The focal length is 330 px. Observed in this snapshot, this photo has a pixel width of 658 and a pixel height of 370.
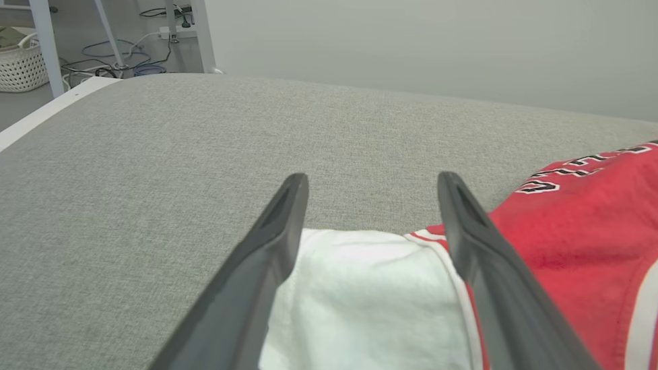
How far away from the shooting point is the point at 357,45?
2.010 feet

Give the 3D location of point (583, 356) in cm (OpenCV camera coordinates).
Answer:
(4.3, 2.9, 5.2)

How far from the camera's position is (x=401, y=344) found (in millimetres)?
163

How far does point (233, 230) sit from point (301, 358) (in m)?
0.096

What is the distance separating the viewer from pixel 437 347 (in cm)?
15.8

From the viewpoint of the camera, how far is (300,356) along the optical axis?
6.94 inches

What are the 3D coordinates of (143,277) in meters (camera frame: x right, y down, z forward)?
(-0.110, 0.055, 0.208)

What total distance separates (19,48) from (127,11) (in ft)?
3.257

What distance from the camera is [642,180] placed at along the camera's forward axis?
17.1 centimetres

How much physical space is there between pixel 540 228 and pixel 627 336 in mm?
64

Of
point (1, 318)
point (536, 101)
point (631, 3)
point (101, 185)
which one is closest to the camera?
point (1, 318)

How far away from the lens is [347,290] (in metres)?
0.162

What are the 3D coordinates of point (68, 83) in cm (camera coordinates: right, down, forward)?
(-87.9, -34.2, 113.7)

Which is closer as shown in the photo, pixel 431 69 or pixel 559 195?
pixel 559 195

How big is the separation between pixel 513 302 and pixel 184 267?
19.8 centimetres

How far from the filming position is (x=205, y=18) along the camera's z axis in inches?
25.41

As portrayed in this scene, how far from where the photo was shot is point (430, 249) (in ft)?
0.518

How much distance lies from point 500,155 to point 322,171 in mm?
174

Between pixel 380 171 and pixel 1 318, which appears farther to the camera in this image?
pixel 380 171

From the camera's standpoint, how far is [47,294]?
7.87 inches

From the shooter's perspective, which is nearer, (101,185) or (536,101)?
(101,185)

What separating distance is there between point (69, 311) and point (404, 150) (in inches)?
10.30

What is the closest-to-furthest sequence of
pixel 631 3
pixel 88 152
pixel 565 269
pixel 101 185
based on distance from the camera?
pixel 565 269 → pixel 101 185 → pixel 88 152 → pixel 631 3
